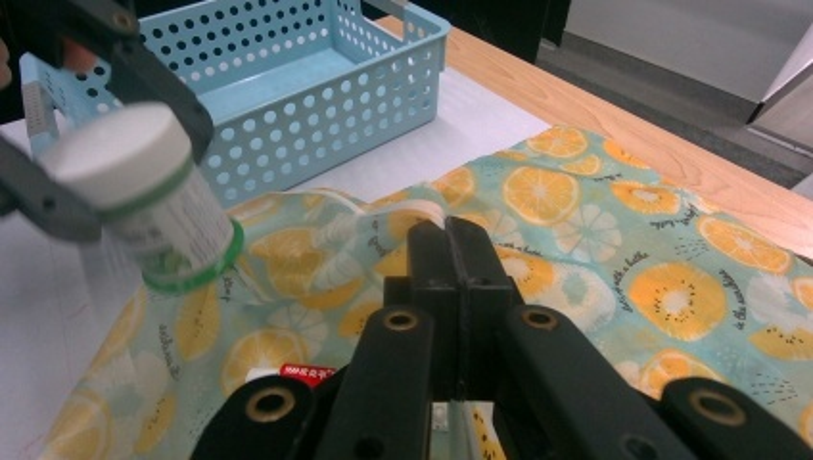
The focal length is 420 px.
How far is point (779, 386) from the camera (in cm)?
20.6
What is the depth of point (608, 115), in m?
0.411
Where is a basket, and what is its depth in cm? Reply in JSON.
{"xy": [315, 87], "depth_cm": 28.5}
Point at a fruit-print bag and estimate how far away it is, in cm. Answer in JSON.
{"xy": [685, 294], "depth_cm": 24.2}
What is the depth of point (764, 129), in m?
1.362
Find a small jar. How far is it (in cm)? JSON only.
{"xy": [123, 161], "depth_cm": 11.6}
